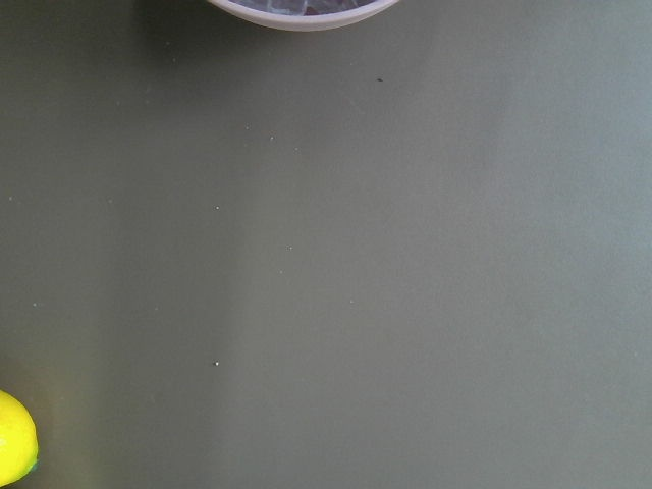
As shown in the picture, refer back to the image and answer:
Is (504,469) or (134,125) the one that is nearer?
(134,125)

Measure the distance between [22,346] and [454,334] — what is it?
1.047 feet

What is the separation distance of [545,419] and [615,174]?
0.189m

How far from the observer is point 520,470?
1.195 feet

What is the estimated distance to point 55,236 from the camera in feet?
1.102

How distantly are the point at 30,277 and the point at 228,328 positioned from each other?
147 millimetres

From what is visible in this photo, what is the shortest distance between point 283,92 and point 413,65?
3.60 inches

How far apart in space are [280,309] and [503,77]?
22.7 cm

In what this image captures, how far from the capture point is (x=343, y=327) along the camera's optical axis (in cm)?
34.8

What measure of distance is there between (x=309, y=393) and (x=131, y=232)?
17.5 centimetres

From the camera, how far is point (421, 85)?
0.328 m

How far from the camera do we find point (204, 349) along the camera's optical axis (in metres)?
0.348

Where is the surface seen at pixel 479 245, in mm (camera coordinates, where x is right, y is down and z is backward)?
(110, 1, -342)

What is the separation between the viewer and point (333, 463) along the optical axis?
36.1cm

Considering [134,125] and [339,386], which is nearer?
[134,125]

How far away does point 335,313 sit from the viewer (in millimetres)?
347

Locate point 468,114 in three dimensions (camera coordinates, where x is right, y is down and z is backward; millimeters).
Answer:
(99, -90, -331)

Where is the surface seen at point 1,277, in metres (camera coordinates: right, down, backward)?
(-0.235, 0.025, -0.339)

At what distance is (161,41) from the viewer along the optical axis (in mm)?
321

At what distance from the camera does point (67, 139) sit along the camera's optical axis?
12.90 inches
